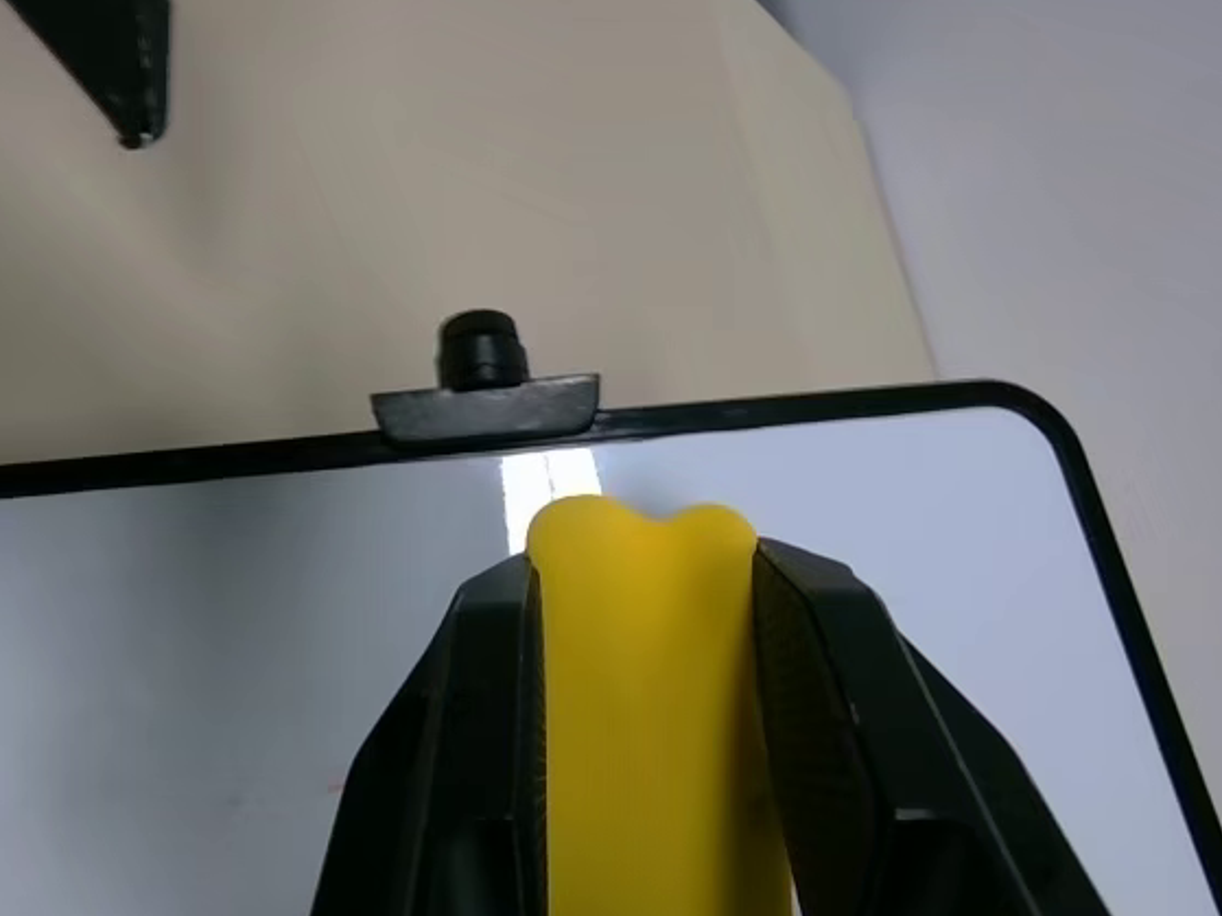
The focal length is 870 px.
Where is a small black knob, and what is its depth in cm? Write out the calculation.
Location: (477, 353)
Edges: (440, 350), (523, 350)
Apparent size = 523 - 440 = 83 px
True size ~ 1.1 cm
Depth = focal length * true size / apparent size = 870 * 1.1 / 83 = 11.5 cm
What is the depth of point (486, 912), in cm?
6.3
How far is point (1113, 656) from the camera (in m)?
0.126
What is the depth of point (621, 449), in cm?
12.7
